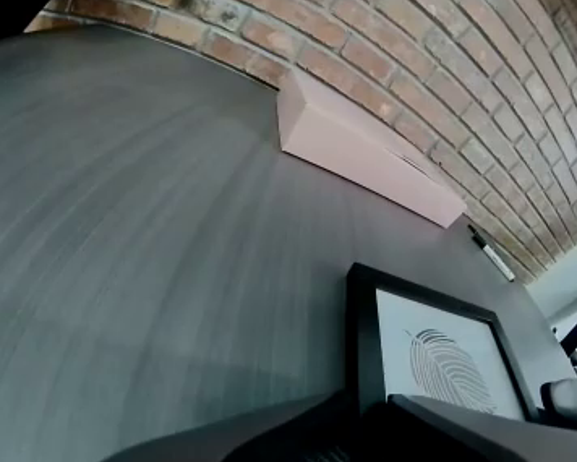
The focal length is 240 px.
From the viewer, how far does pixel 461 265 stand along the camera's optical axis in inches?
11.51

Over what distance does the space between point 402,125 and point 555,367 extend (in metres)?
0.57

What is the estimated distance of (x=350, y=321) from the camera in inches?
5.01

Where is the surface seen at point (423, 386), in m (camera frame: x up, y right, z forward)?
(-0.085, 0.070, 0.101)

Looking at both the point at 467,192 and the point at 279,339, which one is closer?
the point at 279,339

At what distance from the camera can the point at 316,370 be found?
0.10 meters

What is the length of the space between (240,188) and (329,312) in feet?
0.36

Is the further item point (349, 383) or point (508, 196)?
point (508, 196)

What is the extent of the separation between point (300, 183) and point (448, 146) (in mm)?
479

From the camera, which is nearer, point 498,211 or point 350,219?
point 350,219

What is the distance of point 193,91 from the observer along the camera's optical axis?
299 mm

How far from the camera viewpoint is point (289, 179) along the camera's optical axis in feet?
0.76

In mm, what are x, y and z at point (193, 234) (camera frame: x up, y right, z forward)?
(-1, -52, 139)

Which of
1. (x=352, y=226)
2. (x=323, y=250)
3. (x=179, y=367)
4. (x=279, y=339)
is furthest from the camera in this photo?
(x=352, y=226)

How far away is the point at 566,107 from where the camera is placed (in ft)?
1.18

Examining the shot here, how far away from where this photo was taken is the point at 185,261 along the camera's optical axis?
12.4cm

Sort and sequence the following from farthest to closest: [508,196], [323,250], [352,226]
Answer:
1. [508,196]
2. [352,226]
3. [323,250]

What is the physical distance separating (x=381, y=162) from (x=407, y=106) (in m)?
0.29

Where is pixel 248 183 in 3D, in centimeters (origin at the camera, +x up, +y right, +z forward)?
(3.6, -3.1, 19.8)

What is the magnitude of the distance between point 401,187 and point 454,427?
0.31m

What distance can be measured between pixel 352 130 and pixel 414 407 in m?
0.27

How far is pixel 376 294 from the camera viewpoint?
0.14 meters

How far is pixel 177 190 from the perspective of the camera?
15.9 cm
